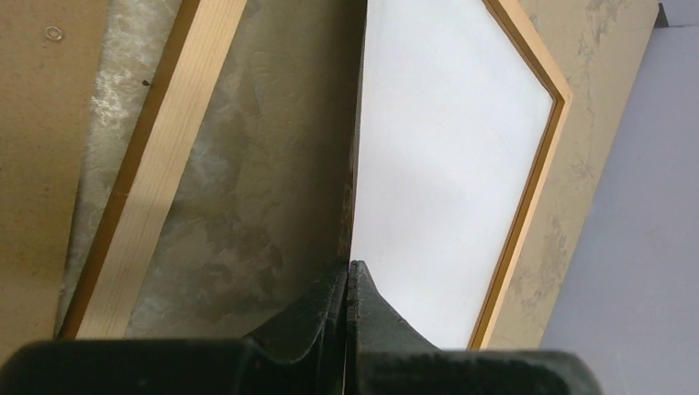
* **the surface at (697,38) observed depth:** 58.5 centimetres
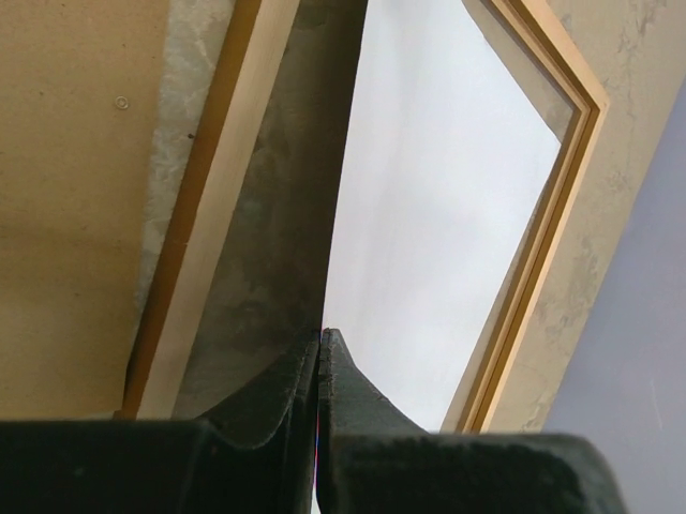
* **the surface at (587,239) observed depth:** 50.6 centimetres
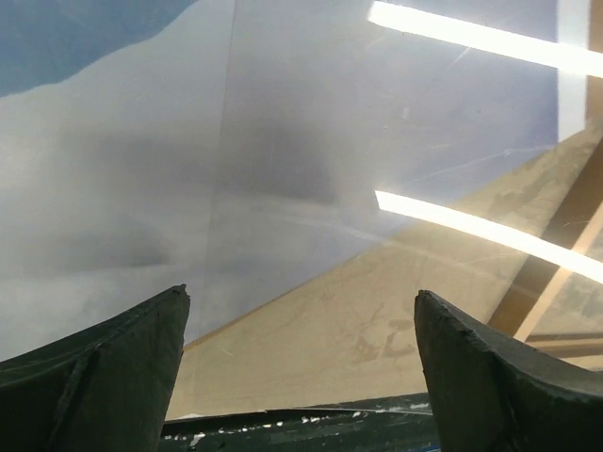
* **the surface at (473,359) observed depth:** 8.9 centimetres
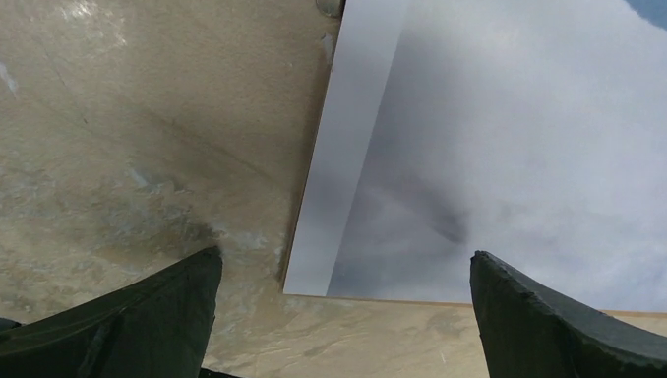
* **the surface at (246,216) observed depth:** 14.4 centimetres
